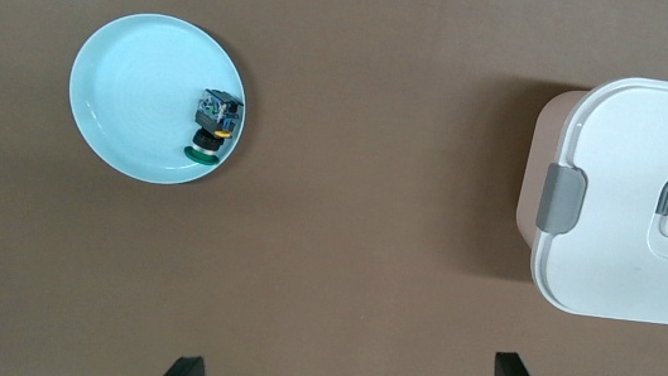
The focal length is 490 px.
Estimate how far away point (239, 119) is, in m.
0.540
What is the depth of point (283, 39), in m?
0.544
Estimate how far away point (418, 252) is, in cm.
62.4
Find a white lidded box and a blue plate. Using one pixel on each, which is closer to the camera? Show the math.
White lidded box: pixel (664, 205), depth ≈ 46.4 cm
Blue plate: pixel (134, 85), depth ≈ 54.1 cm
Compare the depths: 46.4 < 54.1
Closer to the camera: white lidded box
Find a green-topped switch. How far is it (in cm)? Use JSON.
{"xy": [214, 123], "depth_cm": 52.4}
